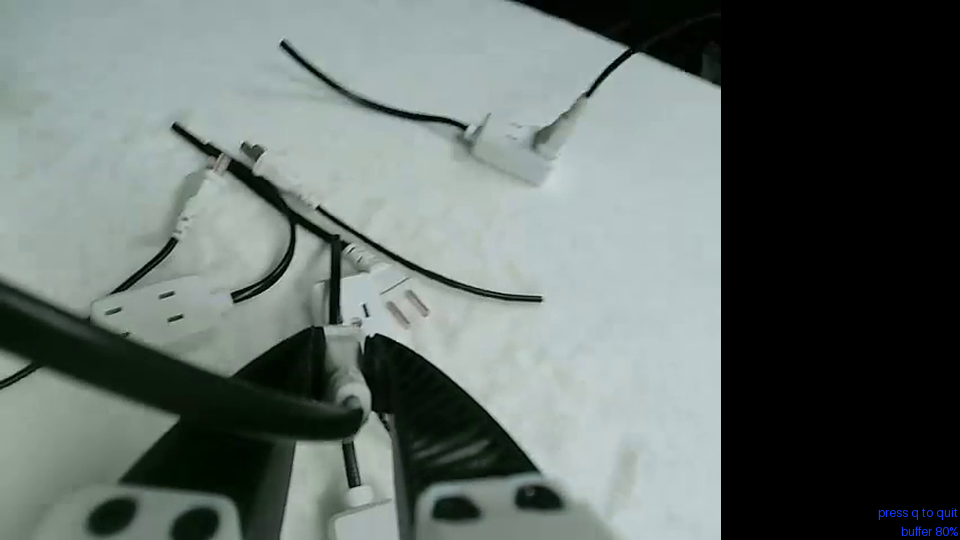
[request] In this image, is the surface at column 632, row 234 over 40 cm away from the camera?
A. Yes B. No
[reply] B
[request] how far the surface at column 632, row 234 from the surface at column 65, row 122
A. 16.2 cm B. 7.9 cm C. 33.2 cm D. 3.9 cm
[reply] C
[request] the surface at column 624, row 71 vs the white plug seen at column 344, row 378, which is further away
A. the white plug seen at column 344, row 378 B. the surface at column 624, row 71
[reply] B
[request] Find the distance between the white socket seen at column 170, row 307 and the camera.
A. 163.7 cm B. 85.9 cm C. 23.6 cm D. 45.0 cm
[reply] C
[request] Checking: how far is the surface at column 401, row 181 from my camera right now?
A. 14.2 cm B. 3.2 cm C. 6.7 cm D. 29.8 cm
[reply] D
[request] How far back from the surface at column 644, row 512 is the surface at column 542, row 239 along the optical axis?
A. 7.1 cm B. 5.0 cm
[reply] A
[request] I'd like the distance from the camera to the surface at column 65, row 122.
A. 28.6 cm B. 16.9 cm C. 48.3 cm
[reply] A
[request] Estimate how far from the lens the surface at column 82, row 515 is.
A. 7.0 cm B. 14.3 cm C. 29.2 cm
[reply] A
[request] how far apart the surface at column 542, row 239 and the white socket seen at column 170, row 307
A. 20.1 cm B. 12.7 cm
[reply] A
